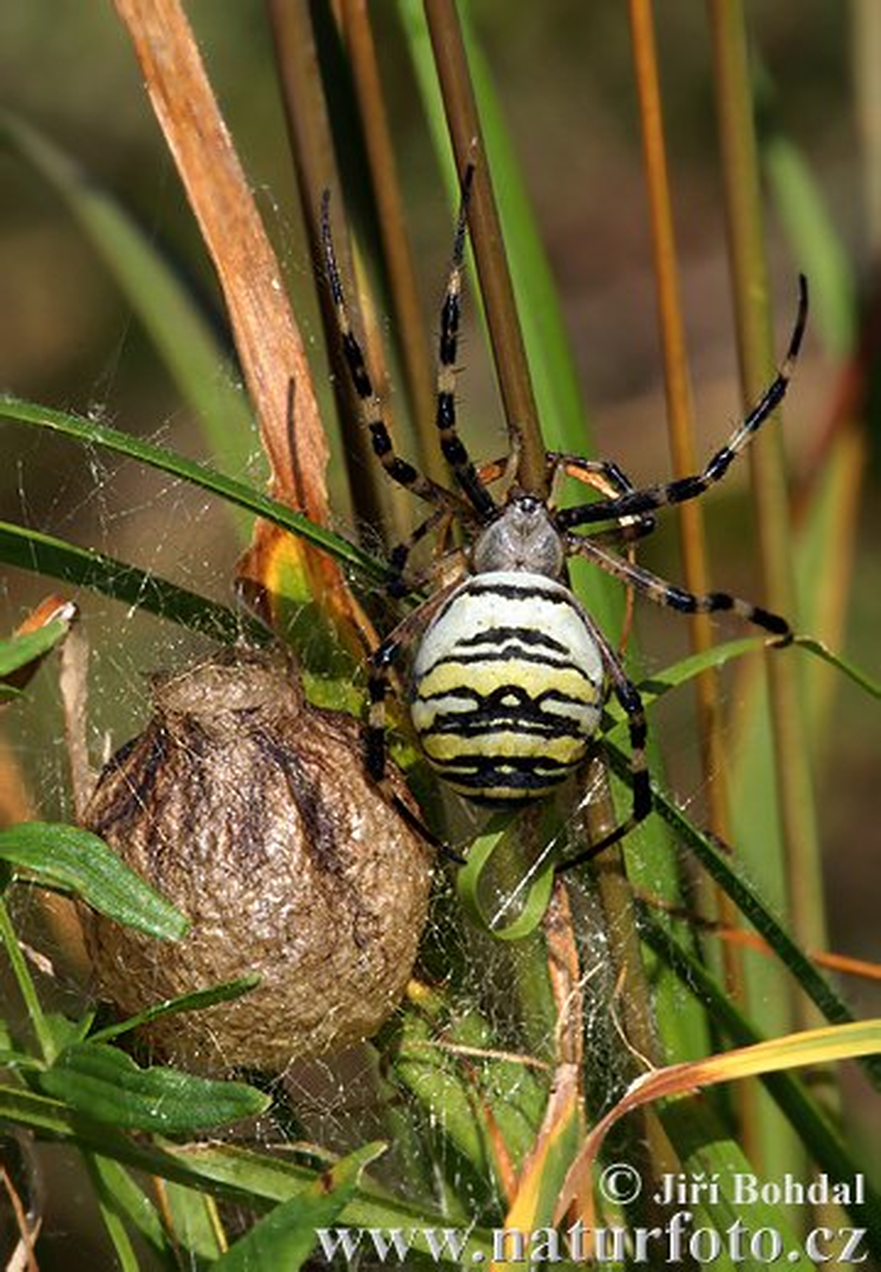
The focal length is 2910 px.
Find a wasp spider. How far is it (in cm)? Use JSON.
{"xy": [520, 593], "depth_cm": 15.1}
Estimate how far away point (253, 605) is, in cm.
15.0
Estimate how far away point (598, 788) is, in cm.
14.6
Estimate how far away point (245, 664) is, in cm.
14.3
